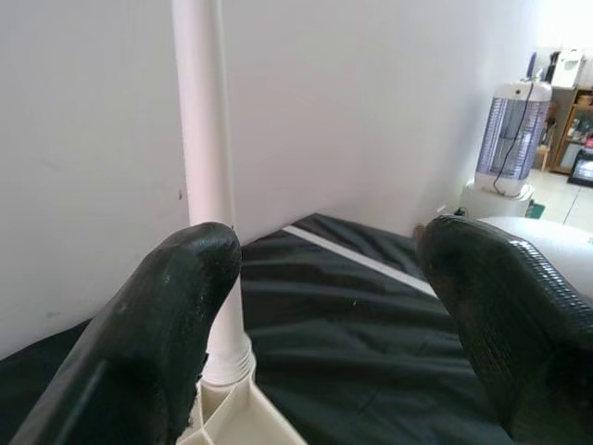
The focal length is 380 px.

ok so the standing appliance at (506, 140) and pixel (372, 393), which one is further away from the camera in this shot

The standing appliance at (506, 140).

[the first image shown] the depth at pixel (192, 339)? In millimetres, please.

Approx. 71 millimetres.

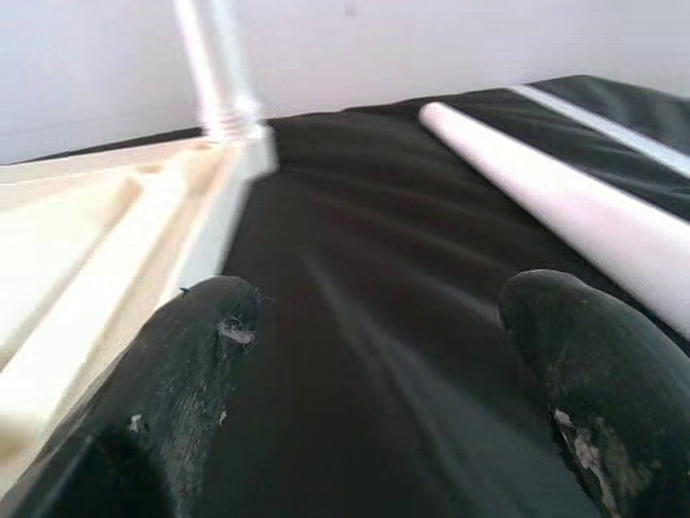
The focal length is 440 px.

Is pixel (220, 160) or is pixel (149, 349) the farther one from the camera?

Pixel (220, 160).

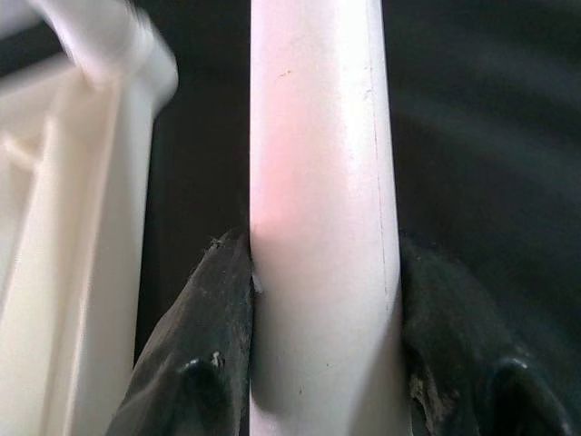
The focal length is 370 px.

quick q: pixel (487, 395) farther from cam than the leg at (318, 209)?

No.

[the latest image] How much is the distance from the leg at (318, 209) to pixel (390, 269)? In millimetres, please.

Approx. 20 millimetres.

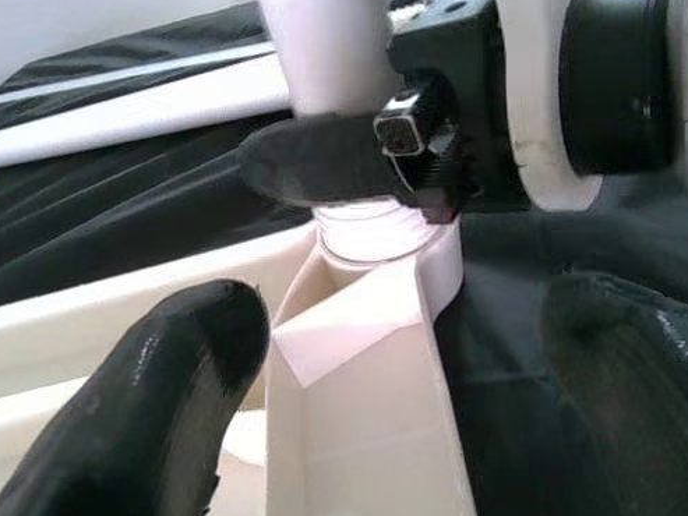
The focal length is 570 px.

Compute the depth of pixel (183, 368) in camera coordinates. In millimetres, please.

Approx. 69 millimetres.

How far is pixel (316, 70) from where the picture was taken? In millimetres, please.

Approx. 159 millimetres.

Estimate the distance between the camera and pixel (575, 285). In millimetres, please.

Approx. 85 millimetres.

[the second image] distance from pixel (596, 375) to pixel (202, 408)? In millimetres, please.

Approx. 64 millimetres.

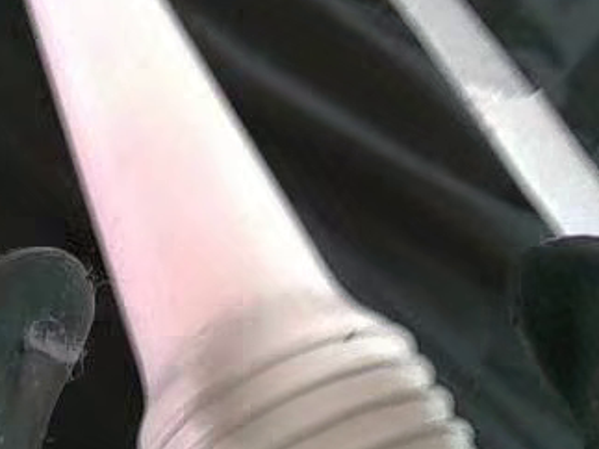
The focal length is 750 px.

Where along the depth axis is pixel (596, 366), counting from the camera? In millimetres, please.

Approx. 82 millimetres.

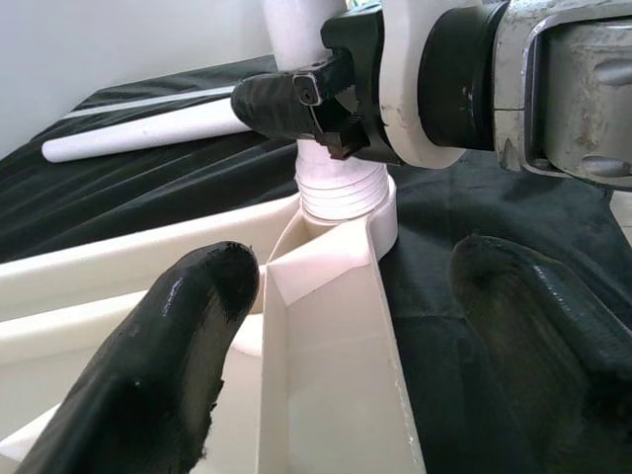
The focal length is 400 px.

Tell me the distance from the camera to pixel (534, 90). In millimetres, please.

Approx. 103 millimetres.

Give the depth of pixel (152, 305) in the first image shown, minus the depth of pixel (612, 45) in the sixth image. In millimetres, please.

-21 millimetres.

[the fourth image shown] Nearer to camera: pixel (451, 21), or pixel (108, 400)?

Pixel (108, 400).

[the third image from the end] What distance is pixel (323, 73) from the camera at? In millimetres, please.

Approx. 159 millimetres.

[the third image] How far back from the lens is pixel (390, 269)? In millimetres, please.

Approx. 77 millimetres.

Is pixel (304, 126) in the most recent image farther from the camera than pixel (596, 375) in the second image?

Yes.

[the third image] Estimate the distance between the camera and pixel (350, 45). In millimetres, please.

Approx. 86 millimetres.

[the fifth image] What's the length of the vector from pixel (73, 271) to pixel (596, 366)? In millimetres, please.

Approx. 64 millimetres.

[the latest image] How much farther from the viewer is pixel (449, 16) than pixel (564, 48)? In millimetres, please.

Approx. 24 millimetres.

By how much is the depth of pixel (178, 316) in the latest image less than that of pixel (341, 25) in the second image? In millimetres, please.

428 millimetres.

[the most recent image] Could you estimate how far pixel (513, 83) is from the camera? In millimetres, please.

Approx. 105 millimetres.

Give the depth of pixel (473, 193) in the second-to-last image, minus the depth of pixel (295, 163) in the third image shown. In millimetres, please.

178 millimetres.

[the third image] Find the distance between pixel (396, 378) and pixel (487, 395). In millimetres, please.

Approx. 20 millimetres.

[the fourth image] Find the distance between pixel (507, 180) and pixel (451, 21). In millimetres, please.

Approx. 36 millimetres.

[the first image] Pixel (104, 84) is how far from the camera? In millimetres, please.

Approx. 417 millimetres.

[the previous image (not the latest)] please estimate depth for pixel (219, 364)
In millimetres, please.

Approx. 121 millimetres.

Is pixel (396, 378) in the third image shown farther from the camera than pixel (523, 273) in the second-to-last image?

No.

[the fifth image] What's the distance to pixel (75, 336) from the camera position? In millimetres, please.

Approx. 98 millimetres.

